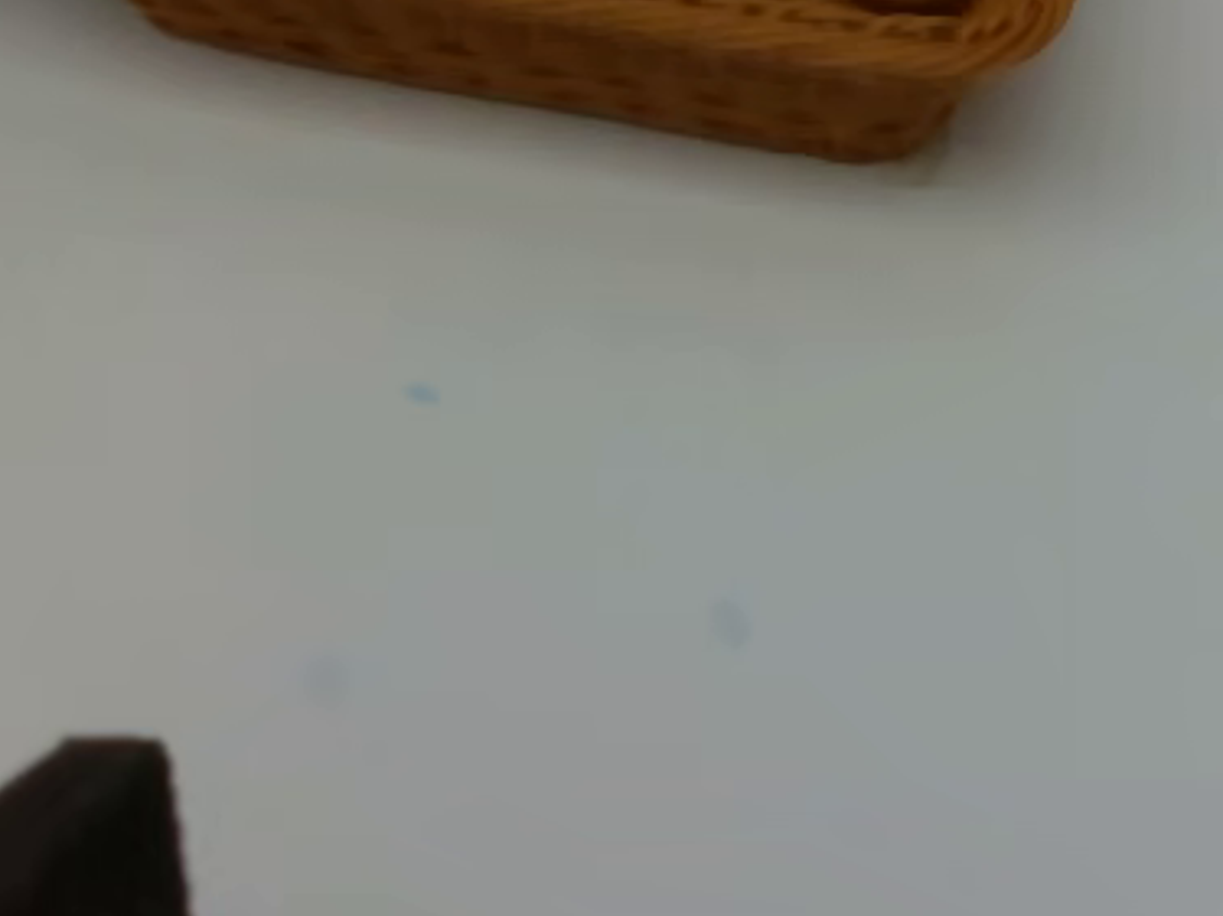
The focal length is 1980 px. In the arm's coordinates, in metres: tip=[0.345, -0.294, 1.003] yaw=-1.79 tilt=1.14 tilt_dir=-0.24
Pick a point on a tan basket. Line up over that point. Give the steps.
Tan basket: pixel (549, 53)
Spot straight below the gripper: below the image
Gap right in the image: about -0.046 m
Gap up in the image: about 0.360 m
Image right, in the arm's axes = (cos(yaw), sin(yaw)) = (cos(-1.79), sin(-1.79)) = (-0.217, -0.976)
Image up, in the arm's axes = (-sin(yaw), cos(yaw)) = (0.976, -0.217)
Move = gap right * image right + gap up * image up = -0.046 * (-0.217, -0.976) + 0.360 * (0.976, -0.217) = (0.361, -0.033) m
New position = tip + move = (0.345, -0.294) + (0.361, -0.033) = (0.706, -0.327) m
Length of the move = sqrt(0.361^2 + (-0.033)^2) = 0.363 m
Already lined up (within 0.02 m)? 0.363 >= 0.02, so no
